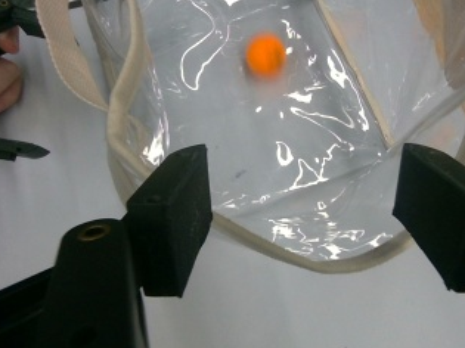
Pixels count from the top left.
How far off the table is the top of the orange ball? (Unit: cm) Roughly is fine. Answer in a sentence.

Its top is 2 cm up.

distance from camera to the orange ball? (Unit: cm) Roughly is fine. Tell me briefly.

34 cm from the camera.

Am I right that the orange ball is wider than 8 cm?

no

